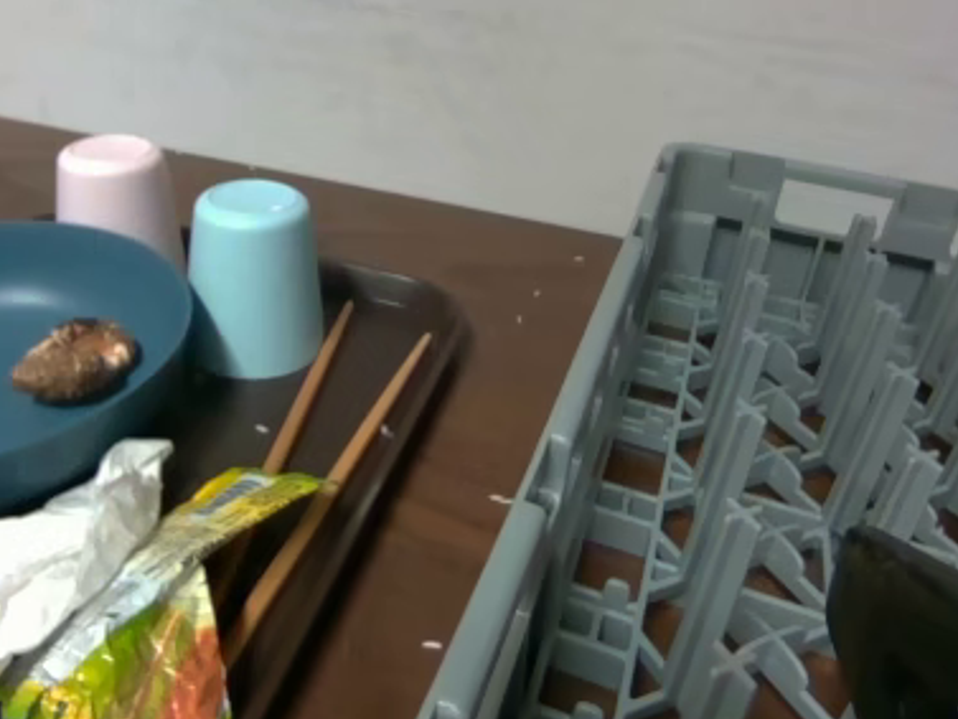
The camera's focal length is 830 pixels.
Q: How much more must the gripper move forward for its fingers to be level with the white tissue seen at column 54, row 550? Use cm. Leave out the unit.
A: 13.6
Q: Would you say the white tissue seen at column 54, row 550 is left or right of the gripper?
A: left
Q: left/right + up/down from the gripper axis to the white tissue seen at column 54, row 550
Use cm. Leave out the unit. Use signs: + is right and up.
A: [-11.7, -11.3]
